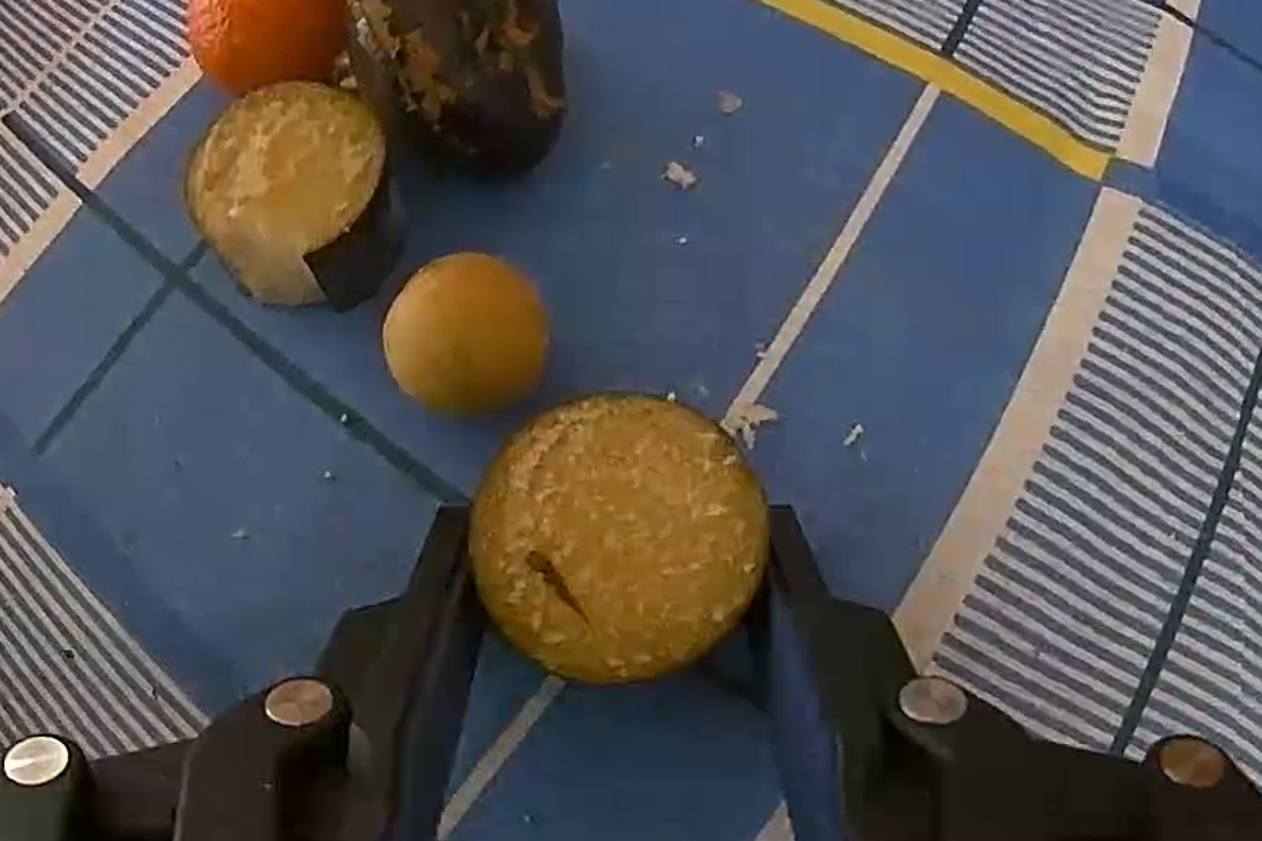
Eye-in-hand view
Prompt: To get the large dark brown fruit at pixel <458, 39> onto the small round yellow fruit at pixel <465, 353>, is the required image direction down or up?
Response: Down

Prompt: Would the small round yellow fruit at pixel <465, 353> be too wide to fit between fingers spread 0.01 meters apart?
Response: Yes

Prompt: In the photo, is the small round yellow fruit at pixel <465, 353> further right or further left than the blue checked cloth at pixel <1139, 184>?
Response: Left

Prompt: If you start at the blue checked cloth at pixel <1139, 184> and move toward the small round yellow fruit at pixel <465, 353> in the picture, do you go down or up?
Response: Down

